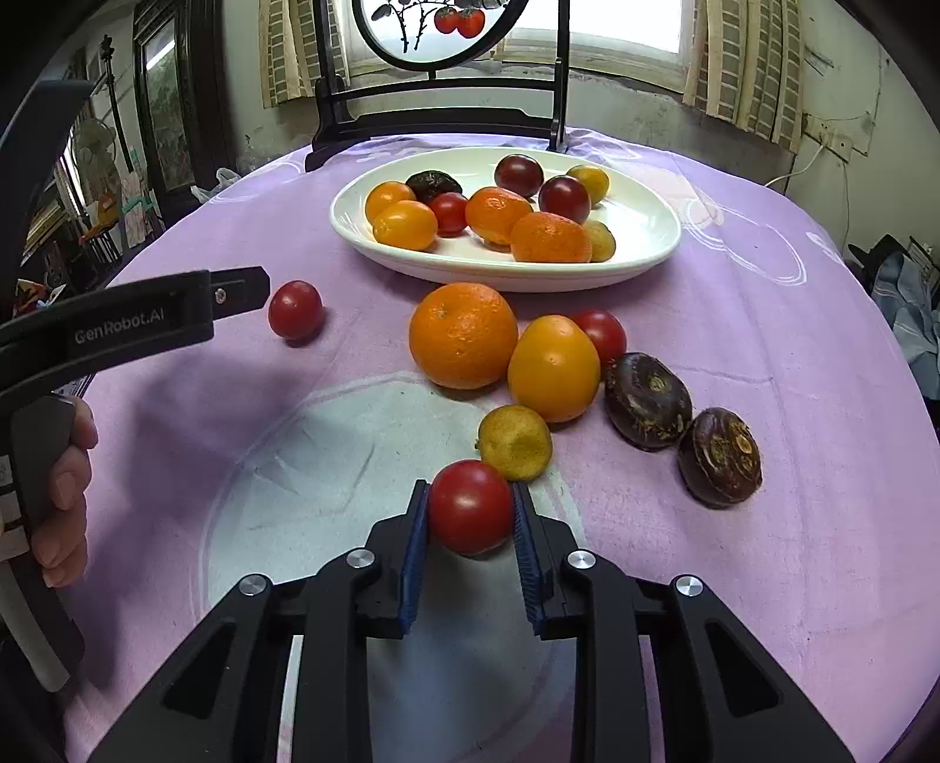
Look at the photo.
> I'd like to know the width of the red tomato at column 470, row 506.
Around 2.7 cm across.
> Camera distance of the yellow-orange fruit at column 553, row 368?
12.6 cm from the camera.
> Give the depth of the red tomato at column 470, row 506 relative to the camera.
The red tomato at column 470, row 506 sits about 10.6 cm away.
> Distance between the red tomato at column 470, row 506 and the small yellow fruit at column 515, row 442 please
That's roughly 2.7 cm.
